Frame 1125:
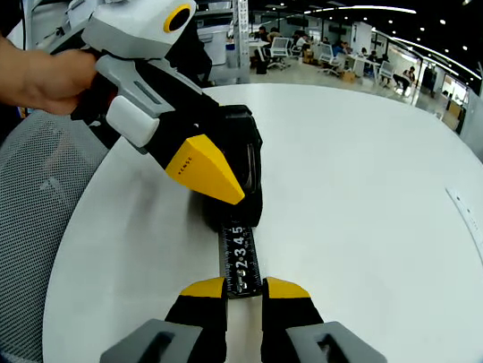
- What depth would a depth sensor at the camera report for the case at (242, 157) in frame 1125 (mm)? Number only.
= 141
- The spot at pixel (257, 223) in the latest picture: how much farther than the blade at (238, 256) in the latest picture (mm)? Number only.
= 32
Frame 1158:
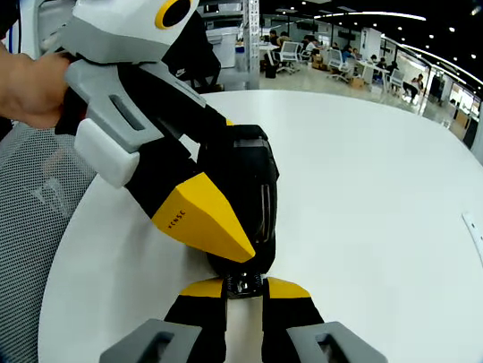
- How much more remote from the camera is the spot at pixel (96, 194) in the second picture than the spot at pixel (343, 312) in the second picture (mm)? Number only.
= 99
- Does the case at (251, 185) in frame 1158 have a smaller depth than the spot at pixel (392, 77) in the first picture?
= yes
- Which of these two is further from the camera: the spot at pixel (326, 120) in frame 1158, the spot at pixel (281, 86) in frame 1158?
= spot at pixel (281, 86) in frame 1158
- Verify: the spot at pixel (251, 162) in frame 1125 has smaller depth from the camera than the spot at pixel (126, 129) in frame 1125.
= no
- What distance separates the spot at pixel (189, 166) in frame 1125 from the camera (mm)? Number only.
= 112
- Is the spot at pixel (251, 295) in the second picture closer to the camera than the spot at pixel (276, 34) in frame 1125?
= yes
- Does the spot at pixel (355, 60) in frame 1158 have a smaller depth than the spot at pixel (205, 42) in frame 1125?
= no
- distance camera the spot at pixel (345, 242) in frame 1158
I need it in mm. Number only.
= 146
